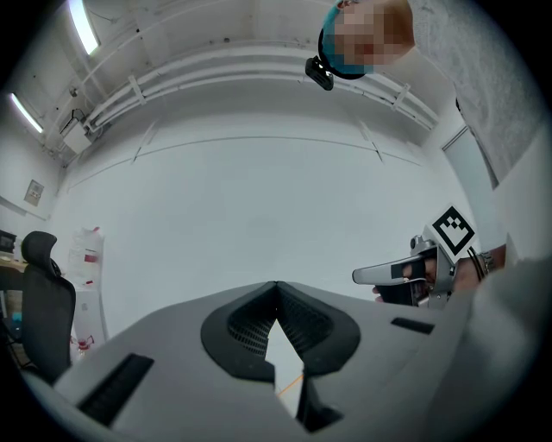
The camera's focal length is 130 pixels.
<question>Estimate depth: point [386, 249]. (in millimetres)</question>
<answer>Somewhere near 708 mm.</answer>
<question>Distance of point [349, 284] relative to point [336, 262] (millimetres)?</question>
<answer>Roughly 151 mm in a straight line.</answer>
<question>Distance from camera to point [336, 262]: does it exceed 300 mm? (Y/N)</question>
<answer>Y</answer>
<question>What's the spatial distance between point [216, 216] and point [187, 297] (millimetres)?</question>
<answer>I get 495 mm.</answer>
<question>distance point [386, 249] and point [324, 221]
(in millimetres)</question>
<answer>About 497 mm, straight-line.</answer>
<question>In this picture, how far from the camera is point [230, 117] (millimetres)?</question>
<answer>Its depth is about 1085 mm.</answer>
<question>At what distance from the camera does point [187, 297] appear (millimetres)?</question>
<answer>I'd estimate 573 mm.</answer>
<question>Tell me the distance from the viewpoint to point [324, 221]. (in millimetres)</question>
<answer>I'd estimate 755 mm.</answer>
